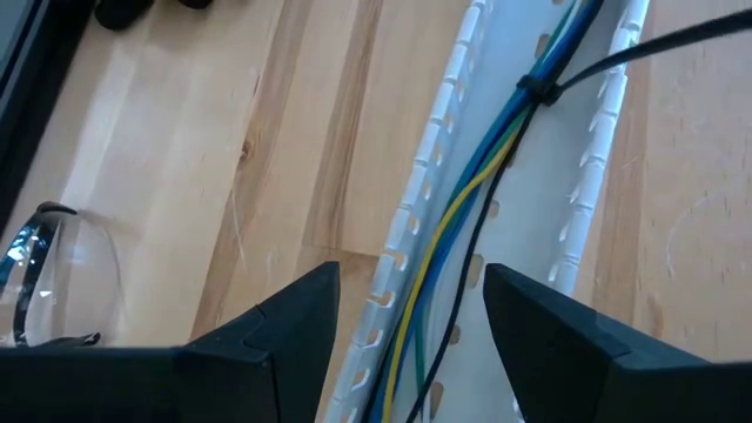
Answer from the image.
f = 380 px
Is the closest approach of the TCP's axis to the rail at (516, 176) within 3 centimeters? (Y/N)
N
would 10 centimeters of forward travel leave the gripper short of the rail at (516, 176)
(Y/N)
N
